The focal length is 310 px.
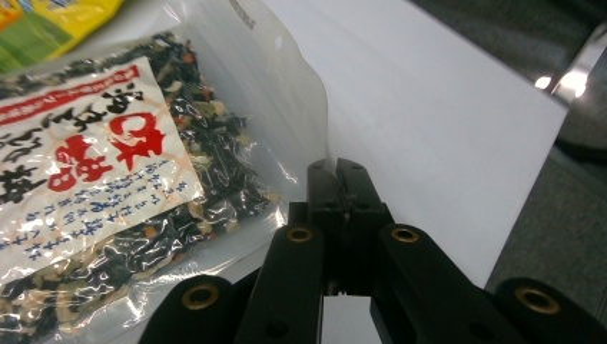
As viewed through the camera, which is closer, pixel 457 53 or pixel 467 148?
pixel 467 148

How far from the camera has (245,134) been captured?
20.7cm

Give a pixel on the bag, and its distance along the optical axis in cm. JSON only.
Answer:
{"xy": [108, 194], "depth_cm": 15.7}

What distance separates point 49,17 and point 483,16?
1.459m

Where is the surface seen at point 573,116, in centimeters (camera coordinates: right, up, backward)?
(97.5, 19.6, -111.3)

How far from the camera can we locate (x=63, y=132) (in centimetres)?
16.5

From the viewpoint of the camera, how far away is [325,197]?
3.38 inches

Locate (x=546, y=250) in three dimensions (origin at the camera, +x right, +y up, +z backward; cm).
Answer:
(72.3, -23.4, -91.7)

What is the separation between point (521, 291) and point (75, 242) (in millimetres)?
173

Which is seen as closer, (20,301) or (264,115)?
(20,301)

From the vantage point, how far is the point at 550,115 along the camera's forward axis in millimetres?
258

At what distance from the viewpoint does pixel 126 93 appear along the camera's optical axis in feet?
0.595

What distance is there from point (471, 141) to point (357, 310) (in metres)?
0.153

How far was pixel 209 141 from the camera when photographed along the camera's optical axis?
18.2 cm

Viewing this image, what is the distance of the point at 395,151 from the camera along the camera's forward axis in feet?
0.740

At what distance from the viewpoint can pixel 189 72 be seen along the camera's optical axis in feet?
0.653

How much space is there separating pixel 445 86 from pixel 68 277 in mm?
277

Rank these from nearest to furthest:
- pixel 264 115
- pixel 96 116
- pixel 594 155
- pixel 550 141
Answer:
pixel 96 116, pixel 264 115, pixel 550 141, pixel 594 155
